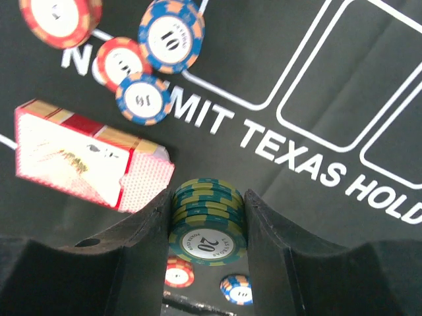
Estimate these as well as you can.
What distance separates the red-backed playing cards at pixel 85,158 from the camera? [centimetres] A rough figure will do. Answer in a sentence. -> The camera sees the red-backed playing cards at pixel 85,158 at a depth of 20 centimetres.
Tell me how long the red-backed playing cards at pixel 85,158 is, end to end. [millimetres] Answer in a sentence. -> Tip to tip, the red-backed playing cards at pixel 85,158 measures about 122 millimetres.
